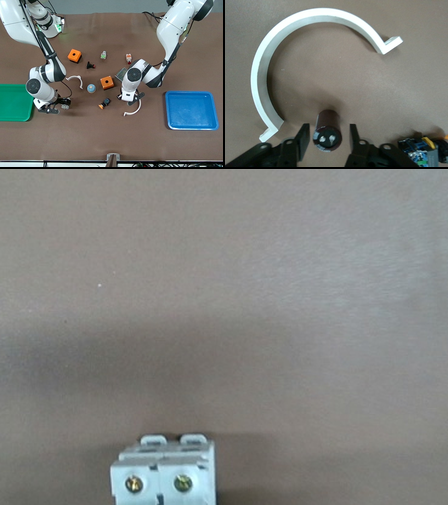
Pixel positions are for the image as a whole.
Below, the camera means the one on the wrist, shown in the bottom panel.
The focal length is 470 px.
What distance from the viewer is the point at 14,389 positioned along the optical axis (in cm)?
20.6

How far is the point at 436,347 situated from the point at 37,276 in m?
0.172

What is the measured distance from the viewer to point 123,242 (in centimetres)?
20.1

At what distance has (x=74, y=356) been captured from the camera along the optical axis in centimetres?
20.4

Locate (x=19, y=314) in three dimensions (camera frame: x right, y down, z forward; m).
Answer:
(-0.089, -0.010, 0.204)

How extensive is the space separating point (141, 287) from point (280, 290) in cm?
5.8

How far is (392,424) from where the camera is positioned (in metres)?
0.200

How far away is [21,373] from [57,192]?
0.079 meters

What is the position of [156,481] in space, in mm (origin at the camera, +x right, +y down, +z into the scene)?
(-24, 52, 164)

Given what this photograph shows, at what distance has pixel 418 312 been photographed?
0.646 ft

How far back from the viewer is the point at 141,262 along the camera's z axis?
0.658ft

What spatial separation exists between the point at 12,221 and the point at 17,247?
0.011m

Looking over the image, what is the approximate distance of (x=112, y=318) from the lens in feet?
0.664

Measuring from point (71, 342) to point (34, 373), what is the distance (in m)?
0.022

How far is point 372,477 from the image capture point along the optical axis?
0.660 ft

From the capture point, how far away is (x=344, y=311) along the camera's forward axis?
7.80 inches

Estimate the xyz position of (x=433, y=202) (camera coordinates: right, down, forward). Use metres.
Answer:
(0.084, -0.054, 0.195)
